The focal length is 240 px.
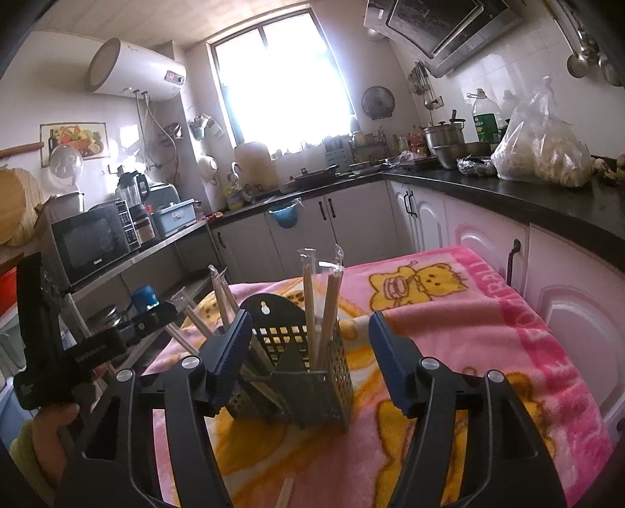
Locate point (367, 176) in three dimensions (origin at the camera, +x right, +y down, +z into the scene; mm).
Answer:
(359, -509, 1429)

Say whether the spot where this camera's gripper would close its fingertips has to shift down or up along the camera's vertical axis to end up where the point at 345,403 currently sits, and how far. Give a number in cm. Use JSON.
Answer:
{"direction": "down", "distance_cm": 13.2}

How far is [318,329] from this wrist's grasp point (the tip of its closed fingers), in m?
0.11

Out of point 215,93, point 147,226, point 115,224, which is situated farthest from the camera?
point 215,93

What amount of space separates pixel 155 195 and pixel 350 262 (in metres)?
1.44

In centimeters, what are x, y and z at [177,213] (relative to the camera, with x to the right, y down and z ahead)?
(-86.4, -27.7, 136.9)

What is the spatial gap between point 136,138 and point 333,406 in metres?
2.04

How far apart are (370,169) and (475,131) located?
76.8 centimetres

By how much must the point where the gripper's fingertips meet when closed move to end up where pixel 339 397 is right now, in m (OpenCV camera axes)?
(0.028, 0.109, 0.088)

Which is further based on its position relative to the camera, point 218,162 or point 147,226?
point 218,162

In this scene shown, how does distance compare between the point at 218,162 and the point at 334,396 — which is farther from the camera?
the point at 218,162

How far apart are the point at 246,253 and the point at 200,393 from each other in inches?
66.02

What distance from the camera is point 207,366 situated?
75 millimetres

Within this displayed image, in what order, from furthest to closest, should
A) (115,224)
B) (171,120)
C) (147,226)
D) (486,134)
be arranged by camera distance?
(171,120) → (147,226) → (115,224) → (486,134)

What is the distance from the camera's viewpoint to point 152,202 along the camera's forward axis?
52.12 inches

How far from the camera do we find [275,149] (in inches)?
79.08

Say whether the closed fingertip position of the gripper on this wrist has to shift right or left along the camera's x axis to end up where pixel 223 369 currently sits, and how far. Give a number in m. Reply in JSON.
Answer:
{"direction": "left", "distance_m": 0.033}

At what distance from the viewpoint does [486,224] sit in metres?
0.44

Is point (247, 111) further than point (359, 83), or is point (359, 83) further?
point (247, 111)

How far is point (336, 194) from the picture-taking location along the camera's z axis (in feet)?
4.87

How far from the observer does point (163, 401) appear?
2.35 inches

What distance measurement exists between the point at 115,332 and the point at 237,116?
2.37 meters

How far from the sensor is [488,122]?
69.3 cm

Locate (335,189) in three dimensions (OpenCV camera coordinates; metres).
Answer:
(0.157, -0.426, 1.475)

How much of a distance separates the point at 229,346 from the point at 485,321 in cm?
38.5

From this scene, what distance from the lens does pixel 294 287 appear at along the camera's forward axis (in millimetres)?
641

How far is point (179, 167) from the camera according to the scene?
1.72 meters
